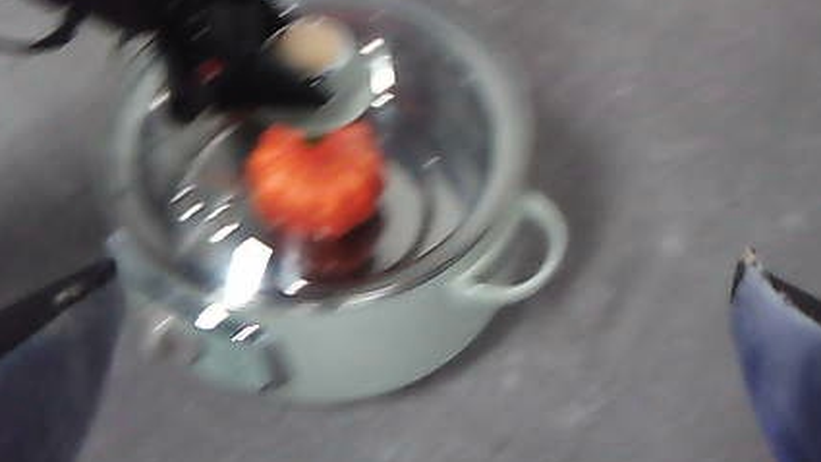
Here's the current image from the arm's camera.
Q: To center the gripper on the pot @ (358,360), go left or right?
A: left
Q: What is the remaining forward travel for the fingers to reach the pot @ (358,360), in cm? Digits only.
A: 26.5
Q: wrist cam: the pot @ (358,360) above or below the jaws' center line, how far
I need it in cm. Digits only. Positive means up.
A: -21.3
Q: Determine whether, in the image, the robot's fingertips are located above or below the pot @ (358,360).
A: above
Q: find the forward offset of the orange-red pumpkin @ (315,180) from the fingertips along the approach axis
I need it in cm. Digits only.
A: 33.9
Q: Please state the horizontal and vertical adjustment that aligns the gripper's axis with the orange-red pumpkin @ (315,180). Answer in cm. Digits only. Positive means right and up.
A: [-6.6, -14.5]
